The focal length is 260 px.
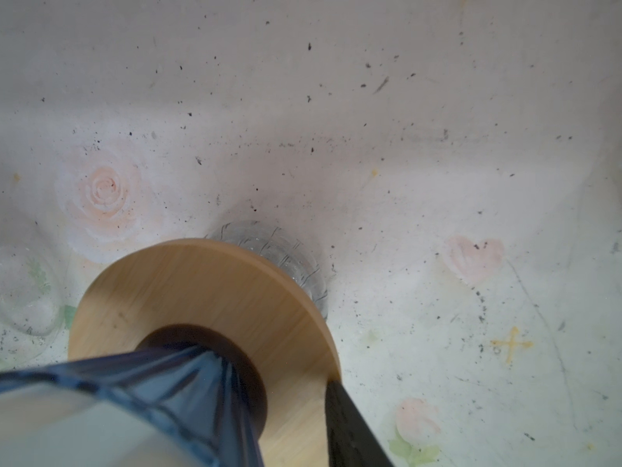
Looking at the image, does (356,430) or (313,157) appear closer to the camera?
(356,430)

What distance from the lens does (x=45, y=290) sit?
218 millimetres

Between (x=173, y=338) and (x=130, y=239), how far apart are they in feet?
0.506

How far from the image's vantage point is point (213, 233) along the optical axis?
0.200 m

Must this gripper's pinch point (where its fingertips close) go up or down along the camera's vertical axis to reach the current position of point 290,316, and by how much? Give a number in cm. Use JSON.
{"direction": "up", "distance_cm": 2.7}

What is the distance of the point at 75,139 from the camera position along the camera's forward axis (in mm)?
194

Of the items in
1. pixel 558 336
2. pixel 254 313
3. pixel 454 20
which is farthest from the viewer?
pixel 558 336

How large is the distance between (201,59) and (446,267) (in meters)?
0.219

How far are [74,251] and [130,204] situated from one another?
2.90 inches

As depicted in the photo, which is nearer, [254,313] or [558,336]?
[254,313]

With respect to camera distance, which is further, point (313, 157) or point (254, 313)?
point (313, 157)

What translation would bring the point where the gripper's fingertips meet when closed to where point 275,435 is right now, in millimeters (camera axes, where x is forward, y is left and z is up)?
(7, 2, -19)

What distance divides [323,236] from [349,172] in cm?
4.6

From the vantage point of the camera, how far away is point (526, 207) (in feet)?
0.614

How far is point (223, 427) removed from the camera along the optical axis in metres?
0.069

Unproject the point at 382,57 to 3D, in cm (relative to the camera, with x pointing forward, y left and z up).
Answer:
(17.6, -4.3, 10.3)

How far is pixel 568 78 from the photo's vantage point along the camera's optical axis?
0.175 m

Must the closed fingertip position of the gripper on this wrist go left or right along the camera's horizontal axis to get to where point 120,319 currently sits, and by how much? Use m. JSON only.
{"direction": "left", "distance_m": 0.062}

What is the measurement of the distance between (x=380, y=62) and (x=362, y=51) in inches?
0.51

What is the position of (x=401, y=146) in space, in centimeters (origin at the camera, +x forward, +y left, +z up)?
(18.4, -5.8, 5.3)

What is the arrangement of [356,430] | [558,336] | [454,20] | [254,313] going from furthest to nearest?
1. [558,336]
2. [454,20]
3. [254,313]
4. [356,430]

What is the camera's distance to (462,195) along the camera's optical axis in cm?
18.8

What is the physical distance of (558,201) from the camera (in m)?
0.186

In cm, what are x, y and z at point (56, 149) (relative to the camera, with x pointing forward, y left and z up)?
(19.6, 21.2, 6.6)

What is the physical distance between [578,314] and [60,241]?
1.330 ft

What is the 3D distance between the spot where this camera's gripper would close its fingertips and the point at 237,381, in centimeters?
1.5

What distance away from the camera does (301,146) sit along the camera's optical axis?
0.187 m
